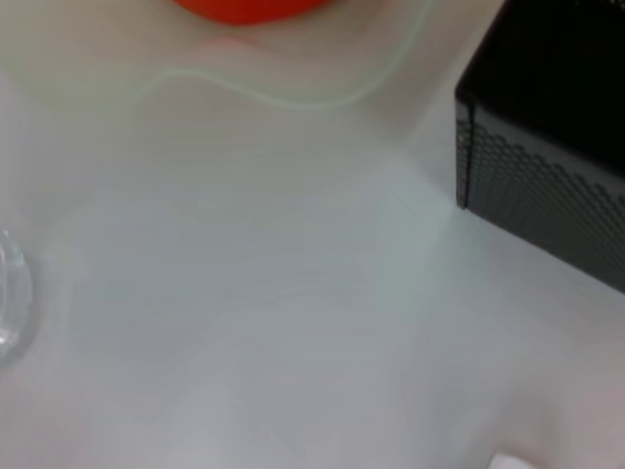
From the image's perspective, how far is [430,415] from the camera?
197 mm

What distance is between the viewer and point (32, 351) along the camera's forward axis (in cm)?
22.5

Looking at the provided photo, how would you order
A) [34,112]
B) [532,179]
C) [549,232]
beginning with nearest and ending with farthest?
[532,179]
[549,232]
[34,112]

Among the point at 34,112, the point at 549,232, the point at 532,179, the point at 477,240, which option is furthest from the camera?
the point at 34,112

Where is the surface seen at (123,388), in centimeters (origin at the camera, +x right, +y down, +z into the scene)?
(-6.1, 5.0, 21.7)

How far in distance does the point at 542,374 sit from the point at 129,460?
12.9 centimetres

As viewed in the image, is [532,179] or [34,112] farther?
[34,112]

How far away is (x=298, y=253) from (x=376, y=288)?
0.089 feet

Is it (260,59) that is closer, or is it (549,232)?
(549,232)

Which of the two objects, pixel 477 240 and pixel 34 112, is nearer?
pixel 477 240

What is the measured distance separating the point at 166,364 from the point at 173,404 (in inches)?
0.50

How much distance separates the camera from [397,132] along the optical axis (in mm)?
209

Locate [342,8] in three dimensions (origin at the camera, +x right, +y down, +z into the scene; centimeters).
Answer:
(1.0, -7.3, 21.7)

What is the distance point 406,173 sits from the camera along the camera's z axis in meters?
0.207

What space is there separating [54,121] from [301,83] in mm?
88

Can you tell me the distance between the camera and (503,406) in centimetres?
19.3

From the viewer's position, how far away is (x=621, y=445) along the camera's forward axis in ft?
0.610

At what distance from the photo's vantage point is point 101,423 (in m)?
0.217

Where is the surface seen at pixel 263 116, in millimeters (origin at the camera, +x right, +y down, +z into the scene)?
(-16, -38, 219)

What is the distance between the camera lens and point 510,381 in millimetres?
194

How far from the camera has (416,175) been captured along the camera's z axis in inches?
8.12

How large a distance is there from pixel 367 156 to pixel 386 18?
0.045 m

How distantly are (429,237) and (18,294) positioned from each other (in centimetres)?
13.4
